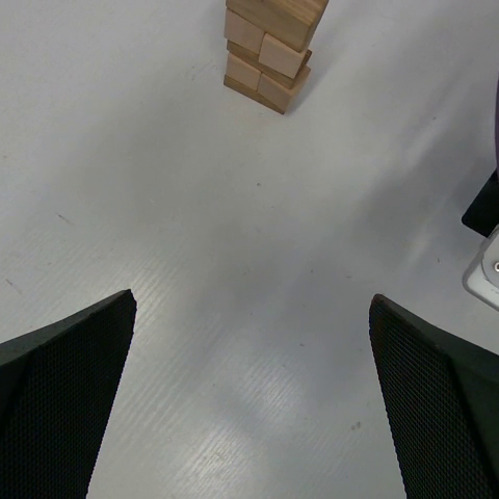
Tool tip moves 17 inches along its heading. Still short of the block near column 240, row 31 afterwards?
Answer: No
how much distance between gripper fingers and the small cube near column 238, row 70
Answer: 9.5 inches
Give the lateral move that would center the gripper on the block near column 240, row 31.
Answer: Left 0.6 inches
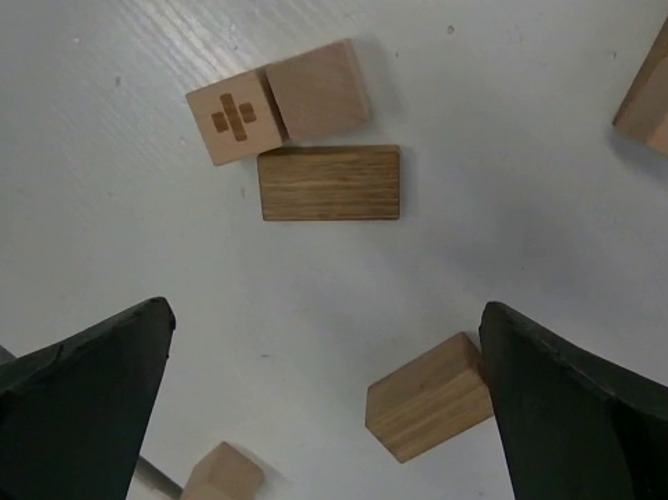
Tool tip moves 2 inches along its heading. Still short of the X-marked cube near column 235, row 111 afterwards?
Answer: Yes
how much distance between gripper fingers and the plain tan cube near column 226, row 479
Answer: 7.7 inches
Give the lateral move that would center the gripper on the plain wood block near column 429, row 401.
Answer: Right 1.8 inches
